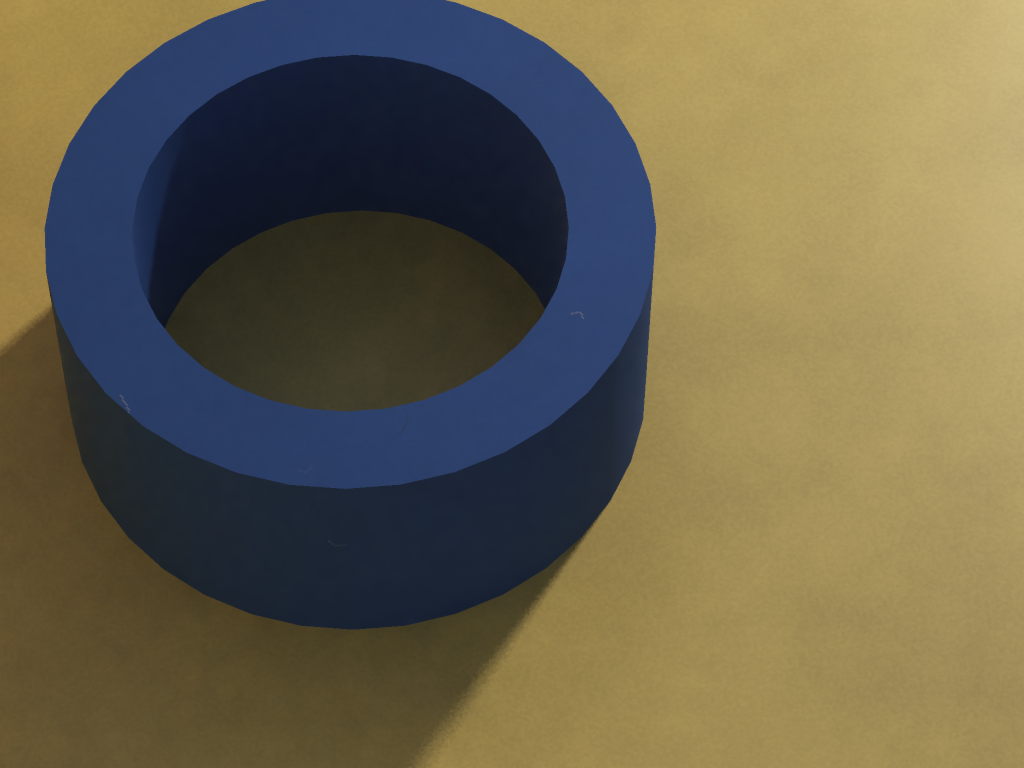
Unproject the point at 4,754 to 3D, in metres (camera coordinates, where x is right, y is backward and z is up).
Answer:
(-0.088, -0.649, -0.064)

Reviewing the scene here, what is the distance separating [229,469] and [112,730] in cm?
5.8

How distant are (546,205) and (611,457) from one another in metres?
0.047

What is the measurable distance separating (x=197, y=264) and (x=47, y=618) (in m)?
0.077

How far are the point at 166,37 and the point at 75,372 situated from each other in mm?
111

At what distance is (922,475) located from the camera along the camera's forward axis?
68.1cm

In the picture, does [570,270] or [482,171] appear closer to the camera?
[570,270]

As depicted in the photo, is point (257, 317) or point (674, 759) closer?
point (674, 759)

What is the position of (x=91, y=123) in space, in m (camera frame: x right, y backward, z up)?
(-0.075, -0.663, 0.046)

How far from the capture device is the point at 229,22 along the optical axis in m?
0.676

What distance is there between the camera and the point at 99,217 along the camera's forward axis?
65.2cm

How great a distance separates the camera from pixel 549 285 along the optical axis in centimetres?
69.1

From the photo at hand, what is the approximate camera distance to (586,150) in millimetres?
660

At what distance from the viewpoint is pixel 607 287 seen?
64.5cm

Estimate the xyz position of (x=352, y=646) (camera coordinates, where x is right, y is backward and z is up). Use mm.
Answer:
(-28, -661, -46)

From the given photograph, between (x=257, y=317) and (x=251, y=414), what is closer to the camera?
(x=251, y=414)

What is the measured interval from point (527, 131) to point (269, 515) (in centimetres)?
8.6

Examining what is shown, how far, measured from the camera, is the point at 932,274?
705 mm

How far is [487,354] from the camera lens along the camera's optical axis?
694 mm

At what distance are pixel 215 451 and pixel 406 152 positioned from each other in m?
0.093

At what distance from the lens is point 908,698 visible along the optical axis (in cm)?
65.6
